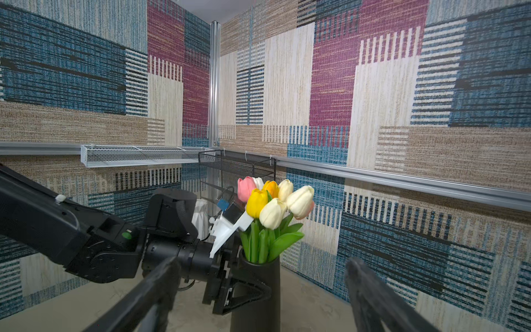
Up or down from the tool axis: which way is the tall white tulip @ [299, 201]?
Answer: Down
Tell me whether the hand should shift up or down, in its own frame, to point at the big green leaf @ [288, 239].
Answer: Down
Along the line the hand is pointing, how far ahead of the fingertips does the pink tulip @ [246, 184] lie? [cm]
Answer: 22.0 cm
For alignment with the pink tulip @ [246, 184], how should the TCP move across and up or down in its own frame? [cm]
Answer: Left: 2.6 cm, then down: 9.3 cm
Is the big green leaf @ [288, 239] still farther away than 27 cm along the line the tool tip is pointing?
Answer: No
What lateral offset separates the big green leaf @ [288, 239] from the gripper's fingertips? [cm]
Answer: Right: 4.2 cm
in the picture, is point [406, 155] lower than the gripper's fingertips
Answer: No
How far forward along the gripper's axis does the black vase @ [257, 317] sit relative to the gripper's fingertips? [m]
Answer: 0.108 m
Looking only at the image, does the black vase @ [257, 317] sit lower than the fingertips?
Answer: Yes
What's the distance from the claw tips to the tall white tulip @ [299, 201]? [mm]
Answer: 184 mm
